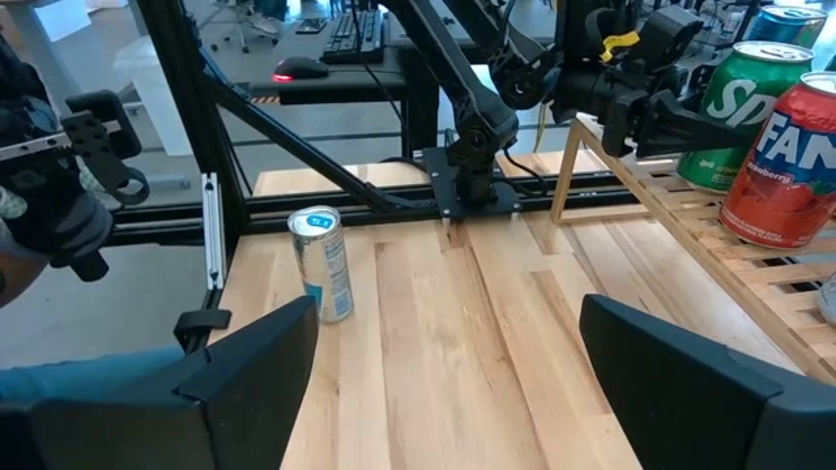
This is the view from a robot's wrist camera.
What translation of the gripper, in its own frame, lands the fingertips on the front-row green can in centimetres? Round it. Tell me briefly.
Move 26 cm to the right, 7 cm up and 25 cm forward.
